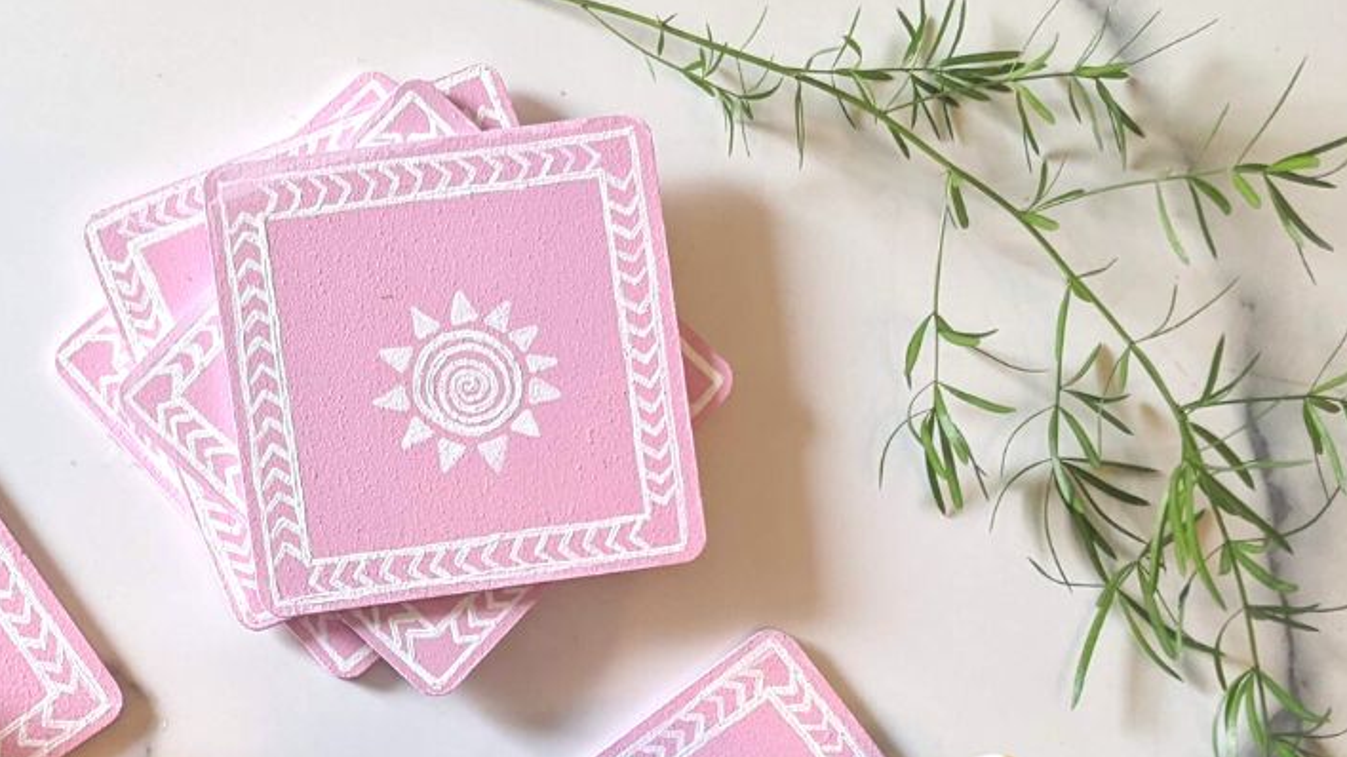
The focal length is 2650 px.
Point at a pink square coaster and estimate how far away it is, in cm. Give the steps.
Pixel: (170, 284)
Endpoints: (177, 181), (312, 657)
Size in the image = sqrt((312 - 177)^2 + (657 - 181)^2) = 495 px
Real size: about 11.0 cm
Depth = focal length * real size / size in the image = 2650 * 11.0 / 495 = 58.9 cm
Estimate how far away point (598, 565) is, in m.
0.579
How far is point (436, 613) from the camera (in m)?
0.584
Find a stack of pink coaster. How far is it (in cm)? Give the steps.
Pixel: (404, 369)
Endpoints: (71, 333), (712, 400)
Size in the image = sqrt((712 - 71)^2 + (400 - 333)^2) = 644 px
Real size: about 14.1 cm
Depth = focal length * real size / size in the image = 2650 * 14.1 / 644 = 58.0 cm
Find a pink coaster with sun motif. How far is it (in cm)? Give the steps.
Pixel: (214, 470)
Endpoints: (271, 619), (417, 82)
Size in the image = sqrt((417 - 271)^2 + (619 - 82)^2) = 556 px
Real size: about 12.3 cm
Depth = focal length * real size / size in the image = 2650 * 12.3 / 556 = 58.6 cm
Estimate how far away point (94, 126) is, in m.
0.595
